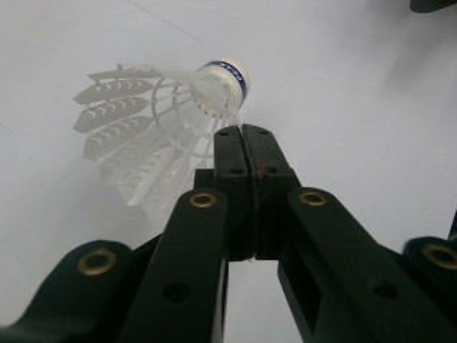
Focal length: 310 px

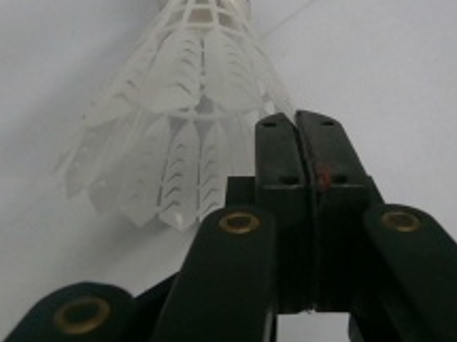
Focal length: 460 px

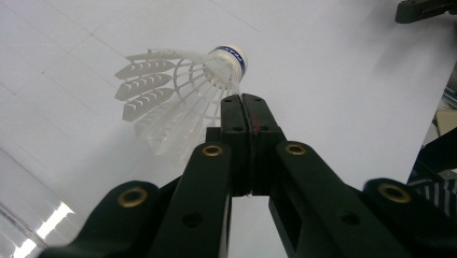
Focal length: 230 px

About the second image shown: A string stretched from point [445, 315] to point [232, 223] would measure 0.038 m.
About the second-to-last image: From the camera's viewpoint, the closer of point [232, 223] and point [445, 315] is point [445, 315].
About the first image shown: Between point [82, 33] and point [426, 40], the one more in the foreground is point [82, 33].
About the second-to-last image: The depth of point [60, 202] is 0.145 m.
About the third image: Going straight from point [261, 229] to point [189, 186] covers 0.154 m.
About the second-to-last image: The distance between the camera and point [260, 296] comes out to 0.062 m.
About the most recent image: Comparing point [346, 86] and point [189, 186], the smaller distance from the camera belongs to point [189, 186].
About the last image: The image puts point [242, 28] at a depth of 0.264 m.
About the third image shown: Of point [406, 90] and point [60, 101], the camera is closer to point [60, 101].
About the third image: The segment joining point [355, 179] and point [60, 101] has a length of 0.284 m.
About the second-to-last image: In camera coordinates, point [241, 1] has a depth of 0.138 m.
